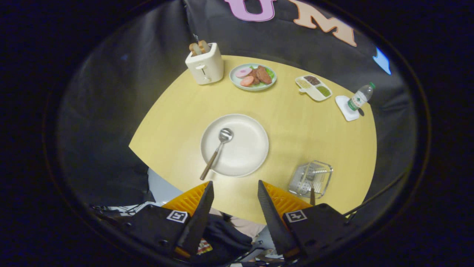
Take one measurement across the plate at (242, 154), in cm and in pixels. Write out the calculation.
Real span ≈ 20.5 cm
Edges: (200, 145), (269, 145)
Span in pixels = 269 - 200 = 69 px
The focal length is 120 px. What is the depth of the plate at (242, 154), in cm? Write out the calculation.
Distance = focal length · real span / span in pixels = 120 · 20.5 / 69 = 35.7 cm
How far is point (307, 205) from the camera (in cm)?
7.9
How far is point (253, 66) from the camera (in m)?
0.504
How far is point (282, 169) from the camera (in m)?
0.336
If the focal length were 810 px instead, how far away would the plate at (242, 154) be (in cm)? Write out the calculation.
Distance = focal length · real span / span in pixels = 810 · 20.5 / 69 = 240.7 cm
